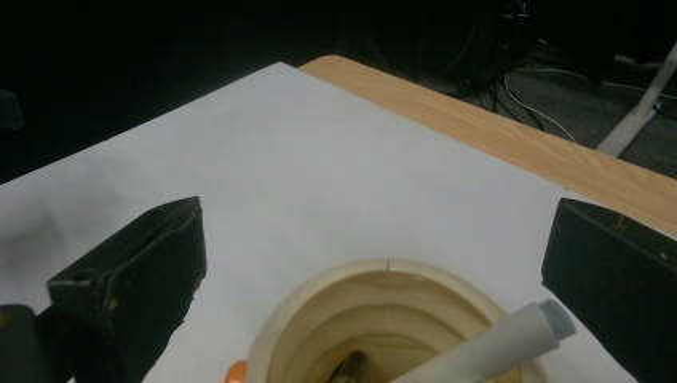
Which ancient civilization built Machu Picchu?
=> Machu Picchu was built by the Inca in the 15th century.
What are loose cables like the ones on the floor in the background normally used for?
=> They carry power or data between devices.
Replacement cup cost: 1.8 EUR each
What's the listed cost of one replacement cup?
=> 1.8 EUR each
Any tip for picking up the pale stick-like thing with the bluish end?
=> Grip it gently near the exposed end and lift straight up.
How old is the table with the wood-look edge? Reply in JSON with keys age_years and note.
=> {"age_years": null, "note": "can't tell the age from the photo"}
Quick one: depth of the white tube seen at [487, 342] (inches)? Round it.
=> 4
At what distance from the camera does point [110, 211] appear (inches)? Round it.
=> 12
